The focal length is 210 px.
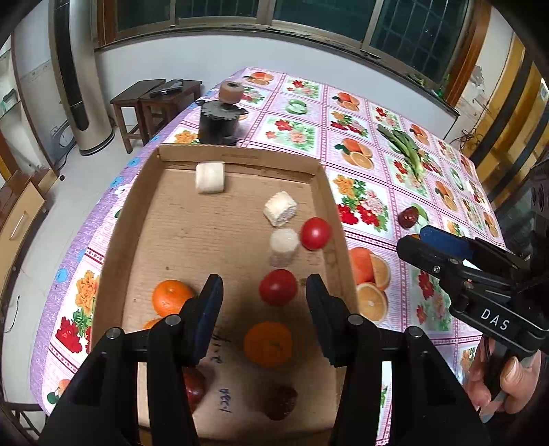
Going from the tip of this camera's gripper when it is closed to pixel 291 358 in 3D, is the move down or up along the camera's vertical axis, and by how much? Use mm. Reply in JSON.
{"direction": "down", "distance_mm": 79}

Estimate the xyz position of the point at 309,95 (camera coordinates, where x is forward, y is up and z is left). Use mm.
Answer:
(456, 329, -116)

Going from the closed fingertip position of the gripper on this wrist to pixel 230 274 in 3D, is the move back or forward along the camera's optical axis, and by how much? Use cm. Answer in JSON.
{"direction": "forward", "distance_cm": 5.6}

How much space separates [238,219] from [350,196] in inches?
6.38

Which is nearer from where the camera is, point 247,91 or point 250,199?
point 250,199

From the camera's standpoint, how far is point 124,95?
971 mm

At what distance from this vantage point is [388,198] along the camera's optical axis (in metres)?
0.289

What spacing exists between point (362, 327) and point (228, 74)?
146.7 centimetres

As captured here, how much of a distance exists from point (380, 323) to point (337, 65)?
4.250 feet

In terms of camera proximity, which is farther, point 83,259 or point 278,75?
point 278,75

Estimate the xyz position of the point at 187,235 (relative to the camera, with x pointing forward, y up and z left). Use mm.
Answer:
(200, -10, 76)

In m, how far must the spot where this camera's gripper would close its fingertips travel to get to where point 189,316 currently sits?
0.059

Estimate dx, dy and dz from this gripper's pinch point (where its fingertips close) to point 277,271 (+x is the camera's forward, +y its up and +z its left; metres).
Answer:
(0.040, -0.003, -0.012)

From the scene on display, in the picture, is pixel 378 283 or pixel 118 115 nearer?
pixel 378 283

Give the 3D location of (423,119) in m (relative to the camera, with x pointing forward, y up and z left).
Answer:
(0.976, 0.698, -1.058)

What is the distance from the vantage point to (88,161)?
48.64 inches

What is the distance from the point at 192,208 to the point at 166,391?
0.195 meters

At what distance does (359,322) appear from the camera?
73mm

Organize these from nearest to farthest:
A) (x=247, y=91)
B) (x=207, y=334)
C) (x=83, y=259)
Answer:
(x=207, y=334) → (x=83, y=259) → (x=247, y=91)

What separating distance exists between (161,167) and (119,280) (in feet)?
0.484

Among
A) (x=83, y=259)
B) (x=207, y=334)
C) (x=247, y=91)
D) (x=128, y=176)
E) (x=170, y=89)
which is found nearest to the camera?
(x=207, y=334)

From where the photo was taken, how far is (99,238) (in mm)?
181

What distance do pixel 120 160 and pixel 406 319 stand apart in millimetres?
1758

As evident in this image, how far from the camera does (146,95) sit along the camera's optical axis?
0.961 metres

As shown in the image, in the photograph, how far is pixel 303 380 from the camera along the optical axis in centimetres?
14.3

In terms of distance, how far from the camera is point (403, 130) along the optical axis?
1.477ft

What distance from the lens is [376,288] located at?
20.5cm
